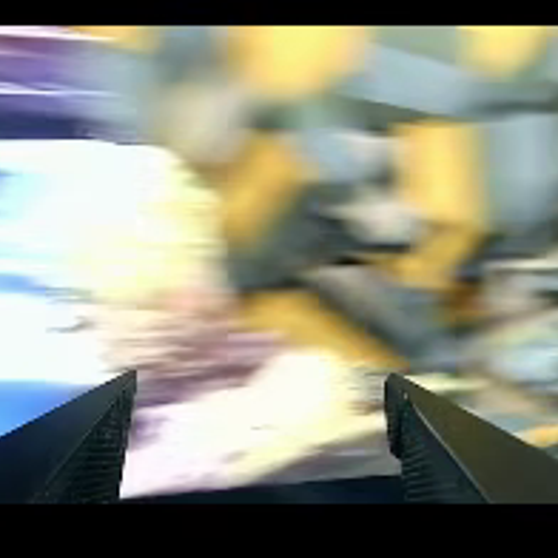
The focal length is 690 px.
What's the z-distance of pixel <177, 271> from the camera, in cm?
Depth: 33.2 centimeters.
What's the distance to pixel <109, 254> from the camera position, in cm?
About 31.7 centimeters from the camera.
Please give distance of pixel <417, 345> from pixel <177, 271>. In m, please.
Just about 0.143 meters.
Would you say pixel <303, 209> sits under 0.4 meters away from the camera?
Yes
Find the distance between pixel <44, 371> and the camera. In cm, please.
About 31.6 centimeters.
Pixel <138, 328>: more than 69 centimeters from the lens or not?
No
